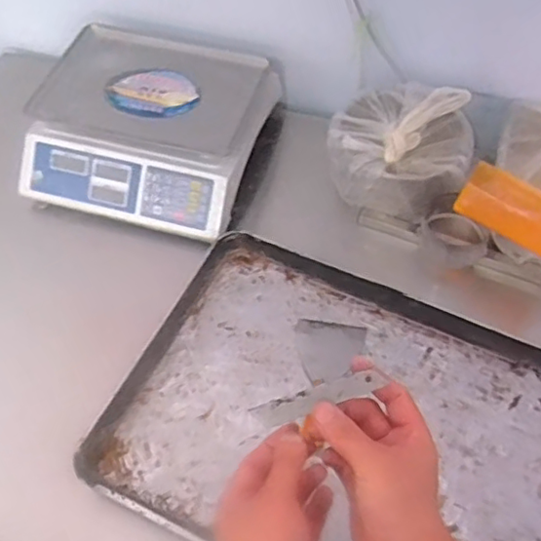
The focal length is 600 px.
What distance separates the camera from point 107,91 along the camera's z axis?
0.993 metres

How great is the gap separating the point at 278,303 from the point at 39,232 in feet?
1.444

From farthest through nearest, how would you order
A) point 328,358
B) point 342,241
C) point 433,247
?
point 342,241 → point 433,247 → point 328,358

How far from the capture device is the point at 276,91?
3.379 ft

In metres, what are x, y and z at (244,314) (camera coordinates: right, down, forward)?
(-0.037, 0.065, 0.878)

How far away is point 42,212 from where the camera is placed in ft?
3.391

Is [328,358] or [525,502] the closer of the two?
[525,502]

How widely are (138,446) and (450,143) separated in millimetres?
629

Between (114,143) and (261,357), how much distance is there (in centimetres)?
40.5

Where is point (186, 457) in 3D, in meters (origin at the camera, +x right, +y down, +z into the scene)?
(-0.106, 0.240, 0.770)

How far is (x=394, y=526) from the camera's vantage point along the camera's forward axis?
0.382 m

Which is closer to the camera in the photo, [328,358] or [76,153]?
[328,358]

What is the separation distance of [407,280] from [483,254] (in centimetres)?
12.9

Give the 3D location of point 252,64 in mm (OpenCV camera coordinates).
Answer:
(-26, -331, 986)

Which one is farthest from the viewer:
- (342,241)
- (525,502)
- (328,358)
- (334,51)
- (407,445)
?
(334,51)

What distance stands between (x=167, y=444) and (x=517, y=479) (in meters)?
0.450

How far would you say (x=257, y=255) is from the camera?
919 mm

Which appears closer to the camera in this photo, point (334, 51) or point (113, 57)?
point (113, 57)

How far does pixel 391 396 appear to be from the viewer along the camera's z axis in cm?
46.2

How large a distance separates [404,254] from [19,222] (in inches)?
25.14

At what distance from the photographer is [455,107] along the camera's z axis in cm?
89.5

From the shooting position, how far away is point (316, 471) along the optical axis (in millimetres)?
438

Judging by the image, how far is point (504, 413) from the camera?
0.769m
